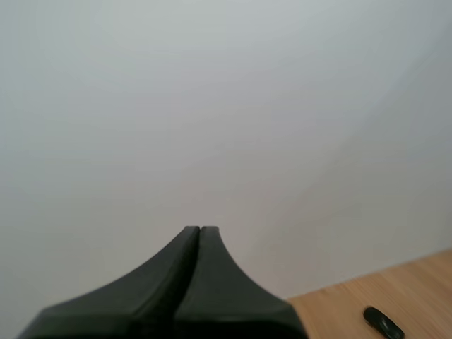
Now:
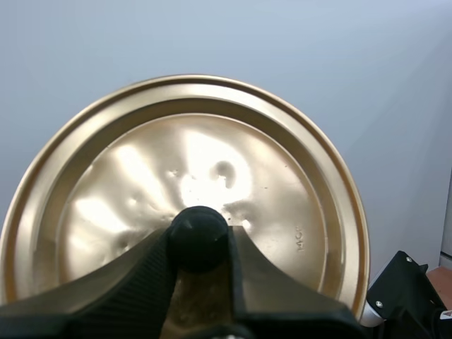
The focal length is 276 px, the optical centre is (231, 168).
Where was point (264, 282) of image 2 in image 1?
on the gripper
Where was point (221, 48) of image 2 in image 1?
out of view
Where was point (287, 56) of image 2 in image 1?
out of view
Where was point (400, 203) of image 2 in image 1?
out of view
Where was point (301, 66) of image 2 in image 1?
out of view
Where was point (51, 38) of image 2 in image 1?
out of view
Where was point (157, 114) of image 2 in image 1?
out of view
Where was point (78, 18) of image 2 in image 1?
out of view
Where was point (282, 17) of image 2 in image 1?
out of view
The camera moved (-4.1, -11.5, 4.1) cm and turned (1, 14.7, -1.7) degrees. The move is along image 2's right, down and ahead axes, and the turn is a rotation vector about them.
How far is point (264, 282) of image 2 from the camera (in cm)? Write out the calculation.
In image 1: it moves with the camera, so can't triangulate
Estimated depth ≈ 6.8 cm
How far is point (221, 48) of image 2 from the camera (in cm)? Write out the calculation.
In image 1: out of view, so can't triangulate
Estimated depth ≈ 36.7 cm
